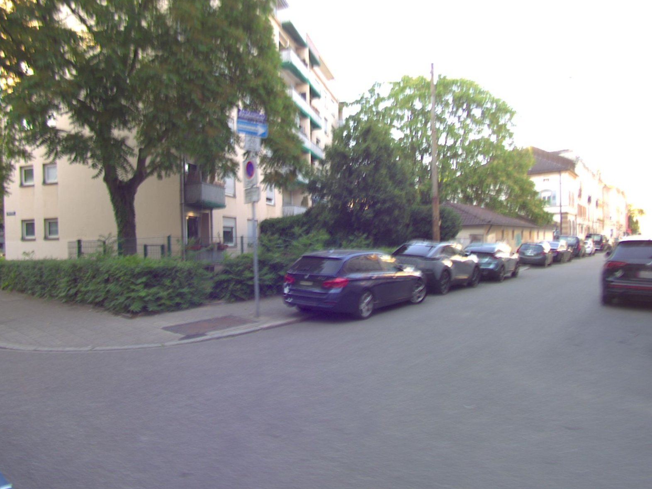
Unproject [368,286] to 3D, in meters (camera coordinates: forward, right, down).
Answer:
(8.94, 0.91, 0.88)

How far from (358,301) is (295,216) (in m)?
17.5

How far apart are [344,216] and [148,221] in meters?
9.18

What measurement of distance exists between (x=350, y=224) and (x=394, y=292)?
1056 cm

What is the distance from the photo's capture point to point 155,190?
18.6 meters

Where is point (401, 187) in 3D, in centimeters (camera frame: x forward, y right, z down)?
(1782, 320, -234)

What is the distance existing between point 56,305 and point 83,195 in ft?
37.3

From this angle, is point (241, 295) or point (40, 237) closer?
point (241, 295)

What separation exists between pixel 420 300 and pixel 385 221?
941 centimetres

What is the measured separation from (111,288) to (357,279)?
5.49 meters

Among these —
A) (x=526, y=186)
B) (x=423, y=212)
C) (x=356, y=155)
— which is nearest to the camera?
(x=356, y=155)

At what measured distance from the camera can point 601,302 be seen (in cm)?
982

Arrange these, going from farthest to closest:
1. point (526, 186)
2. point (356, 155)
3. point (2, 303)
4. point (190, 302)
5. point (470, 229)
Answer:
point (526, 186) > point (470, 229) > point (356, 155) > point (2, 303) > point (190, 302)

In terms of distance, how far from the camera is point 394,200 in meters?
18.6

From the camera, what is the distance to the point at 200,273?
11374mm

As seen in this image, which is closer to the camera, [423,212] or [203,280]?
[203,280]

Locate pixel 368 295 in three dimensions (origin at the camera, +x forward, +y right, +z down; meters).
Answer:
(8.88, 0.89, 1.05)

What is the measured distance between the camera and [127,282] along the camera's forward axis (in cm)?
910

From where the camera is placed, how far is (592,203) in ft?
236

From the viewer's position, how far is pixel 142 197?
61.5 feet

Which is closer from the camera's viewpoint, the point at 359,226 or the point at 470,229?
the point at 359,226

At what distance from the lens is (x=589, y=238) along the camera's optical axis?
133ft

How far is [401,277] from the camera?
999cm
